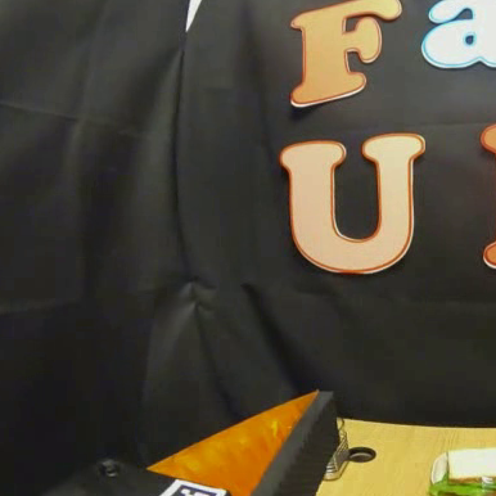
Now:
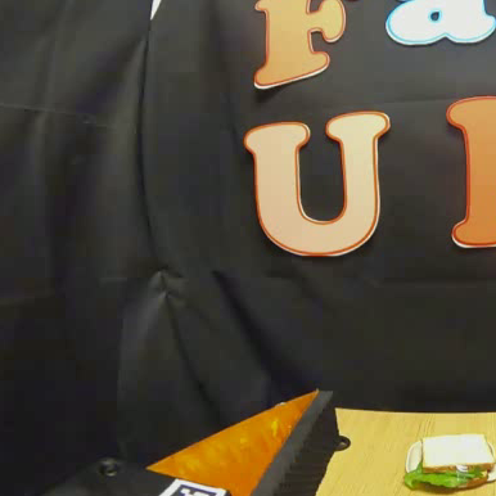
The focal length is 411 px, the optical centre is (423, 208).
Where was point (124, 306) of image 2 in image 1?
[153, 315]
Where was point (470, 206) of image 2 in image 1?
out of view
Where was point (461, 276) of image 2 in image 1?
[491, 296]
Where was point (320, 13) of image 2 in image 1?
[356, 33]
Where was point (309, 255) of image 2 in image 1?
[341, 272]
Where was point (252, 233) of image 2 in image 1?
[285, 248]
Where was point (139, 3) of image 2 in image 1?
[174, 14]
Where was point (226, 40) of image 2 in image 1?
[262, 56]
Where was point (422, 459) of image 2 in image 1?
[447, 471]
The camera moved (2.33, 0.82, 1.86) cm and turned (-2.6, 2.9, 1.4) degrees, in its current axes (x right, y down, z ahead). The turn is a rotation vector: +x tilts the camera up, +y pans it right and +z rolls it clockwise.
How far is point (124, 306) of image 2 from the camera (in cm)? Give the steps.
Match in image 1: (153, 315)
Lens distortion: too large to triangulate
Depth ≈ 62.6 cm
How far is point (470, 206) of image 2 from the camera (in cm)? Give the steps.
Match in image 1: out of view, so can't triangulate
Depth ≈ 72.6 cm
